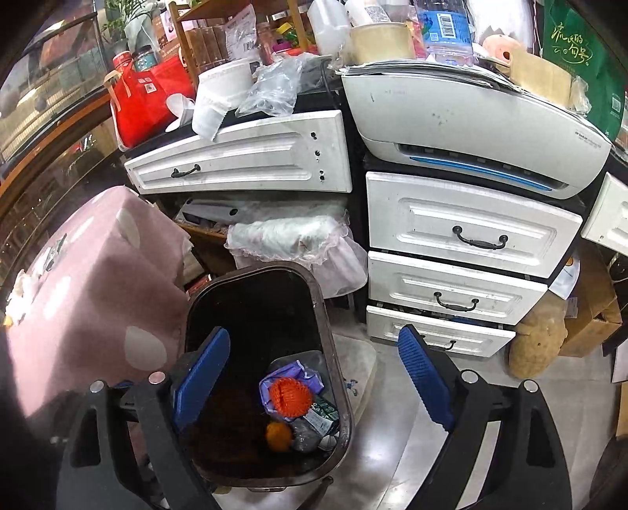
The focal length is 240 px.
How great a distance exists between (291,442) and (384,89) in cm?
60.9

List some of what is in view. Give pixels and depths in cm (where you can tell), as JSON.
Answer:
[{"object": "printer", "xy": [471, 125], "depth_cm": 21.3}, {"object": "tan sack", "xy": [538, 341]}]

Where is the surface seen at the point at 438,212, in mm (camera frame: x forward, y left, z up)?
(369, -212, 89)

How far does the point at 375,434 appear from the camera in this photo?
579mm

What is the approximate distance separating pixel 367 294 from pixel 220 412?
46.4 cm

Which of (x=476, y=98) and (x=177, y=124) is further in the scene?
(x=177, y=124)

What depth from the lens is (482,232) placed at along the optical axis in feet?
1.150

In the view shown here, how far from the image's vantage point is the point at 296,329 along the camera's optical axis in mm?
484

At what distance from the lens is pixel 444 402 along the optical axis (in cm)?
6.1

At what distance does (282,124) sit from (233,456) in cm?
53.3

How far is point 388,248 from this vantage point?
0.479 meters

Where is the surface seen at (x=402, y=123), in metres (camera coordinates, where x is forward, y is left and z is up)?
(0.261, -0.113, 0.183)

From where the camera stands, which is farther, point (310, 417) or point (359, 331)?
point (359, 331)

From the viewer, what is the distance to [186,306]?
34.2 cm

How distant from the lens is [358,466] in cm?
52.2

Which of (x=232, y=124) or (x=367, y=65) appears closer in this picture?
(x=367, y=65)

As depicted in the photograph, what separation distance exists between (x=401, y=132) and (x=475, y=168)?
0.121 meters

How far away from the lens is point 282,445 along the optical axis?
1.237ft
